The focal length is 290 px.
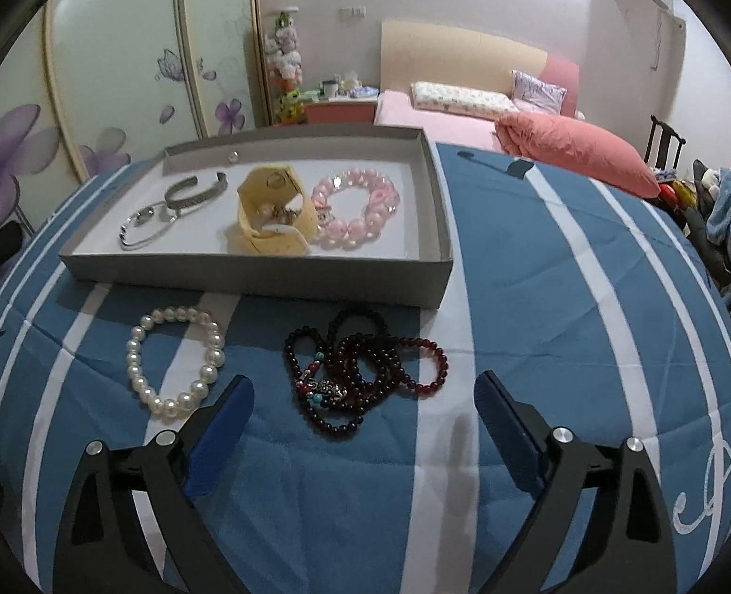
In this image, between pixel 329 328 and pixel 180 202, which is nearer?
pixel 329 328

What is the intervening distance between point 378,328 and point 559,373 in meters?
0.101

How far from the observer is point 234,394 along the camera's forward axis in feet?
0.306

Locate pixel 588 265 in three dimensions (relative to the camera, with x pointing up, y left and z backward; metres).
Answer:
(0.024, -0.175, -0.178)

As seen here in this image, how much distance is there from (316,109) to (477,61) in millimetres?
1140

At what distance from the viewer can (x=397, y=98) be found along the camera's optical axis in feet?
4.953

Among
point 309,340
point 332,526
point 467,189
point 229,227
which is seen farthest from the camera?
point 467,189

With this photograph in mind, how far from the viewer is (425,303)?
5.83 inches

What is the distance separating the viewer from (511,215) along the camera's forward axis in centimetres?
21.4

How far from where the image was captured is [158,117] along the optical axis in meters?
0.854

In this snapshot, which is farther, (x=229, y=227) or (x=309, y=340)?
(x=229, y=227)

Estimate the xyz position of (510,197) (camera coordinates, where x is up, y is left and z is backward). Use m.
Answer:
(0.091, -0.133, -0.233)

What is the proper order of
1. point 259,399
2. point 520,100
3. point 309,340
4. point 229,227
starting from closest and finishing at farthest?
point 259,399 → point 309,340 → point 229,227 → point 520,100

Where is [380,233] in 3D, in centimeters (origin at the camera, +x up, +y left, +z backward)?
(4.3, -1.0, -19.1)

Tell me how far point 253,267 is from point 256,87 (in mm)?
2197

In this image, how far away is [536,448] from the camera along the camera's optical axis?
0.062 meters

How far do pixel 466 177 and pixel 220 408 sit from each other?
0.892 feet

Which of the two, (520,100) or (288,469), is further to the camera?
(520,100)

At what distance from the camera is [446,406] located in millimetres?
119

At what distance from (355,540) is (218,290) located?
148mm

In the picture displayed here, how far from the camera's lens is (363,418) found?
11.2cm

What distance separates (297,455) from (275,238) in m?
0.110

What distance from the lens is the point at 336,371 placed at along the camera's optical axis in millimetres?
128
